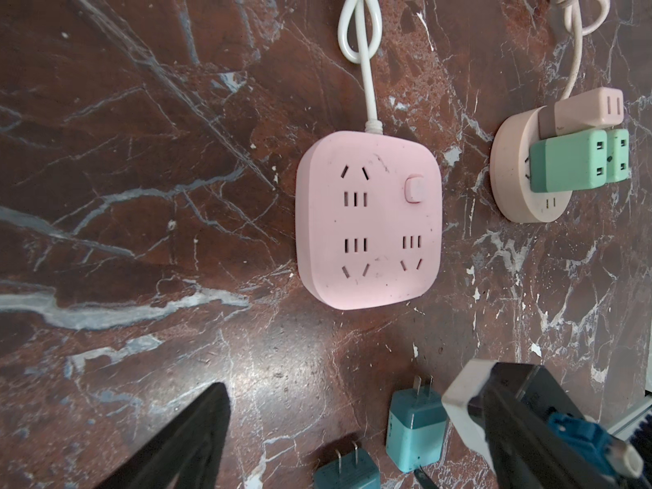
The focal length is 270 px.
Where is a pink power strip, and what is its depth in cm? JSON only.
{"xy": [368, 179], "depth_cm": 16.3}
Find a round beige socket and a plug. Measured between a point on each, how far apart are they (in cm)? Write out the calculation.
Round beige socket: at (526, 206), depth ~ 24.7 cm
Plug: at (417, 413), depth ~ 19.8 cm
Gap across the image ~ 18.2 cm
Depth gap = 24.7 - 19.8 = 4.9 cm
Straight-line distance = sqrt(gap across the image**2 + depth gap**2) = sqrt(18.2**2 + 4.9**2) = 18.8 cm
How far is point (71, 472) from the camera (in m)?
0.129
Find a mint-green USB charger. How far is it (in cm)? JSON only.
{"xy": [618, 141], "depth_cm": 22.6}
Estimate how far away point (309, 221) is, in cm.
14.7
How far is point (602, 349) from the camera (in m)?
0.418
